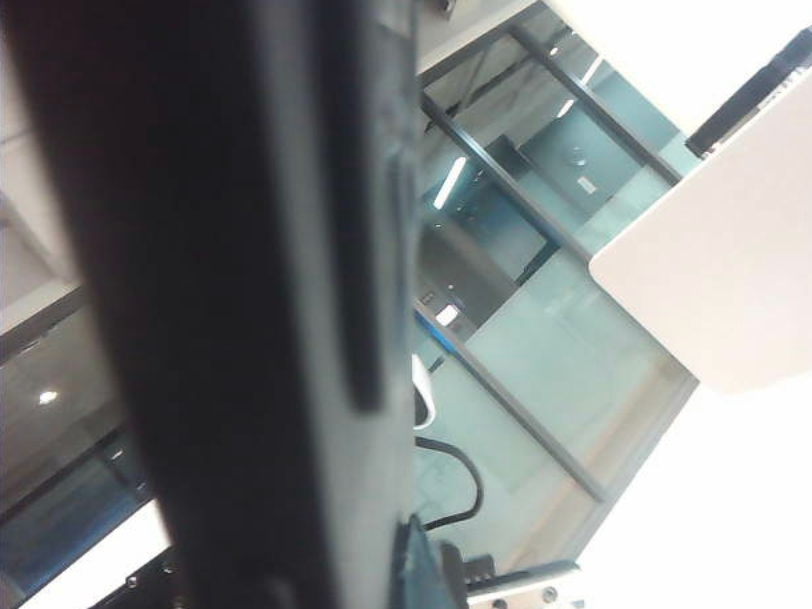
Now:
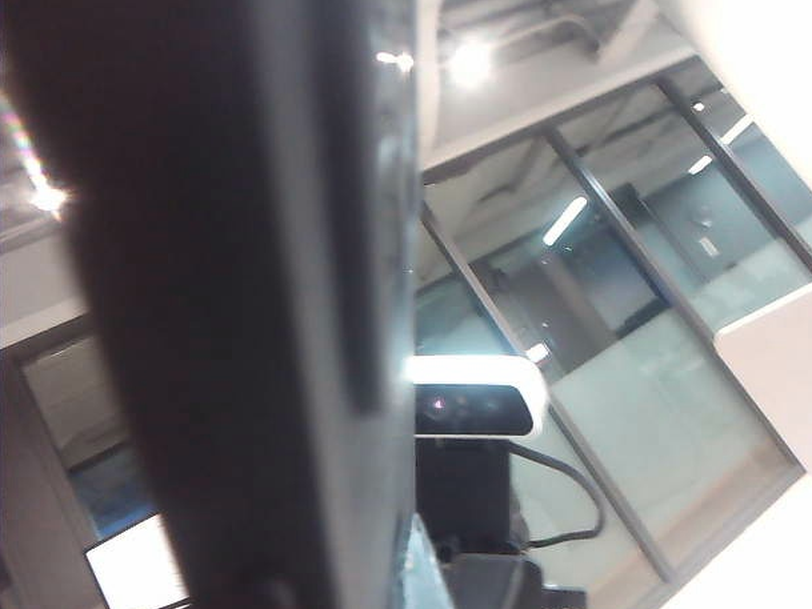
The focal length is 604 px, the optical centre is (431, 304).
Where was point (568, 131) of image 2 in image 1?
[435, 92]
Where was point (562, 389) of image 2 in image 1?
[475, 345]
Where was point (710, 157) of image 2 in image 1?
[572, 100]
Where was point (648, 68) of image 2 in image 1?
[499, 19]
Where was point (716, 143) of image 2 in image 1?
[575, 85]
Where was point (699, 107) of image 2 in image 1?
[554, 51]
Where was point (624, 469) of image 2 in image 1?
[546, 408]
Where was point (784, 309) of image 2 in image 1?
[643, 224]
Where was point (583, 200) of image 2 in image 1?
[462, 159]
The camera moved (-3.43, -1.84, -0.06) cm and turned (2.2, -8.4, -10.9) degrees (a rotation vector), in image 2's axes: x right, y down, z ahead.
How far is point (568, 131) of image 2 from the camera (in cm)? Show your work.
Same point in image 1: (435, 92)
Lens distortion: small
Without the rotation = (435, 92) rotated by (-2.2, 8.4, 10.9) degrees = (561, 127)
Disparity in x = 561 − 568 = -7 px, too small to triangulate
Depth ≈ 390.9 cm
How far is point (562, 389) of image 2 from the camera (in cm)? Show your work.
Same point in image 1: (475, 345)
Lens distortion: small
Without the rotation = (475, 345) rotated by (-2.2, 8.4, 10.9) degrees = (554, 386)
Disparity in x = 554 − 562 = -8 px, too small to triangulate
Depth ≈ 342.8 cm
